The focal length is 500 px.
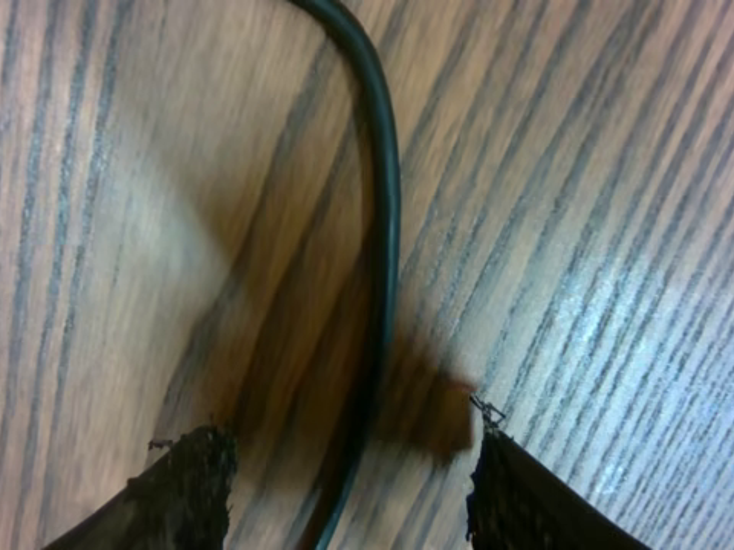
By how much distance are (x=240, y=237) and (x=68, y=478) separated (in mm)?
63

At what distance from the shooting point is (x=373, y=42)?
82 mm

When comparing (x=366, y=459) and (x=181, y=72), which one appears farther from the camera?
(x=366, y=459)

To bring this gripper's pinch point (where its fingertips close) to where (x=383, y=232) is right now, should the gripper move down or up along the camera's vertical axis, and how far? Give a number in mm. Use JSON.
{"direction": "up", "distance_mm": 42}

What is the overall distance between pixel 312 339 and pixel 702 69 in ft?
0.275

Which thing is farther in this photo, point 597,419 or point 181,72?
point 597,419

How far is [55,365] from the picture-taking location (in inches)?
3.69

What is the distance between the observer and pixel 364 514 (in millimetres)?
105

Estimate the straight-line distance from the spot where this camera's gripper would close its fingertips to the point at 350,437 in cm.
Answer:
0.5

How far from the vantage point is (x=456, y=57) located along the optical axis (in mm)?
83

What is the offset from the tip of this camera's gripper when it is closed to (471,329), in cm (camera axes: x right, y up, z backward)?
(2.2, 2.4, -0.1)

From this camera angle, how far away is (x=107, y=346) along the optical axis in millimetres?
93

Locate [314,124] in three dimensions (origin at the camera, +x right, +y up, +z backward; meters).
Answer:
(-0.009, 0.026, -0.085)

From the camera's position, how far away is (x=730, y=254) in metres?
0.094

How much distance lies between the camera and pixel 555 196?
90 millimetres

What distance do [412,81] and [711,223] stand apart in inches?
2.43

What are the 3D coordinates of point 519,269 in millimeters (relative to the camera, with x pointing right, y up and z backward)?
(28, 1, -93)

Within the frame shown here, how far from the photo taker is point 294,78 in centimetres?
8.3

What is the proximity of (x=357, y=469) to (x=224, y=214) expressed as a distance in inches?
2.27

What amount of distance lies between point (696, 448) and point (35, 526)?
140 millimetres

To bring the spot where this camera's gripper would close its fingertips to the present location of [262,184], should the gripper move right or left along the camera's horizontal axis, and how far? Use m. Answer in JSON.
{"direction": "left", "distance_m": 0.017}

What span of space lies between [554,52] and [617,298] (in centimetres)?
4.7

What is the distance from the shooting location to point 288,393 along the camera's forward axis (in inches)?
3.82

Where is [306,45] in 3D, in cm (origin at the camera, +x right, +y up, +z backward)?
(-1.0, 3.8, -8.1)
